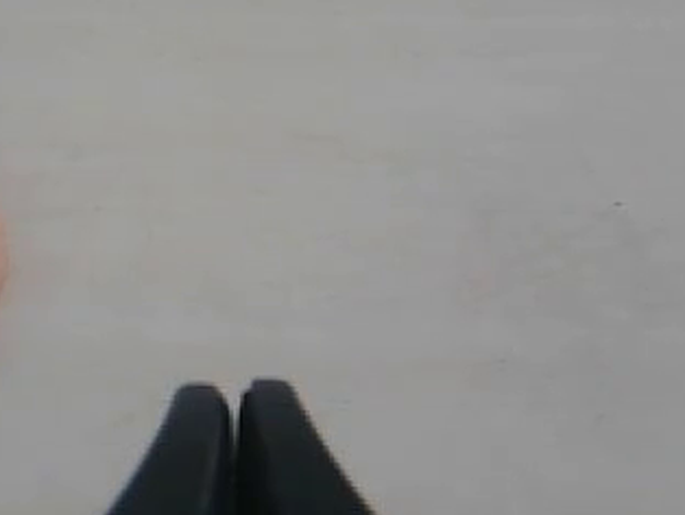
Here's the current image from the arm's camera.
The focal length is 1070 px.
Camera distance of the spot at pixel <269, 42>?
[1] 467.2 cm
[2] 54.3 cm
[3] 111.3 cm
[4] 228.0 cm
[2]
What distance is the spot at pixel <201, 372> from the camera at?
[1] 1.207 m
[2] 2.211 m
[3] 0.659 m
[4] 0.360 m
[4]
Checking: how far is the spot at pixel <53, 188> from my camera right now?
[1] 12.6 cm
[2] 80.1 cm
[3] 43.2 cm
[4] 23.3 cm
[3]
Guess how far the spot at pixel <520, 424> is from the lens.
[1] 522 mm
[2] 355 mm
[2]
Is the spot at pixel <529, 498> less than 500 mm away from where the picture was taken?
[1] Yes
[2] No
[1]
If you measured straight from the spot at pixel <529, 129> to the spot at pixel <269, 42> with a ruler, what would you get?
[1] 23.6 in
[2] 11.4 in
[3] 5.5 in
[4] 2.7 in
[3]
